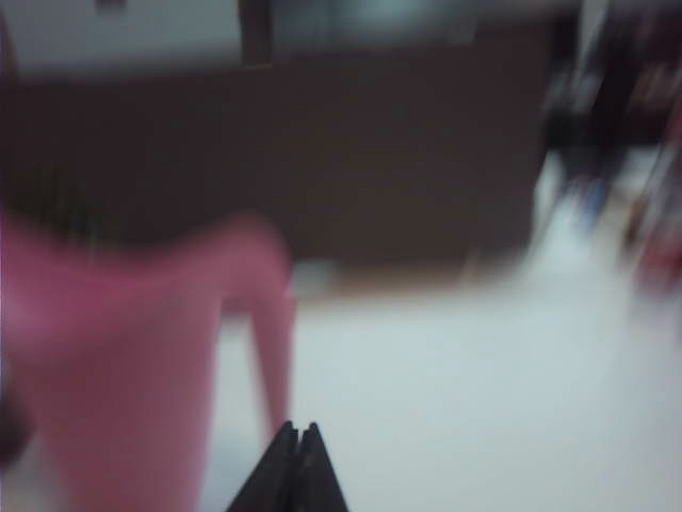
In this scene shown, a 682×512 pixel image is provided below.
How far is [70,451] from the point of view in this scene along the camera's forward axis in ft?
1.052

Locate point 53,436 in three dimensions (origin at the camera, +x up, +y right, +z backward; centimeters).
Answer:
(-12.0, -19.3, -31.9)

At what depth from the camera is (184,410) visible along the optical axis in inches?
13.10

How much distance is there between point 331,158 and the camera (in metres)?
0.764

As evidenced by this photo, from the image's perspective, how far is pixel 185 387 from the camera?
326 mm

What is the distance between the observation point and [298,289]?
34.13 inches

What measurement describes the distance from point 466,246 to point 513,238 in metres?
0.078

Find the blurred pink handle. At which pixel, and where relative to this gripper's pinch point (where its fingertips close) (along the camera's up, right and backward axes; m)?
[268, 321], offset (-0.009, -0.045, -0.236)

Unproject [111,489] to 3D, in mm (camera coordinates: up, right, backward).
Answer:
(-160, -161, -333)

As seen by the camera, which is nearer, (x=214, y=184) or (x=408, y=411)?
(x=408, y=411)

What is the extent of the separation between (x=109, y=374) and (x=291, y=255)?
535 millimetres

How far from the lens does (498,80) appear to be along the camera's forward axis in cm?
71.9

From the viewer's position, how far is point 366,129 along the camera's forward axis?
747 millimetres

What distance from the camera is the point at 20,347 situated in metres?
0.299

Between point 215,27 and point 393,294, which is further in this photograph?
point 215,27

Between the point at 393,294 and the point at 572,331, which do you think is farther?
the point at 393,294

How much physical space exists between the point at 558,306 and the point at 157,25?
212.8 centimetres

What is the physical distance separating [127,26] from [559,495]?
2.336 metres
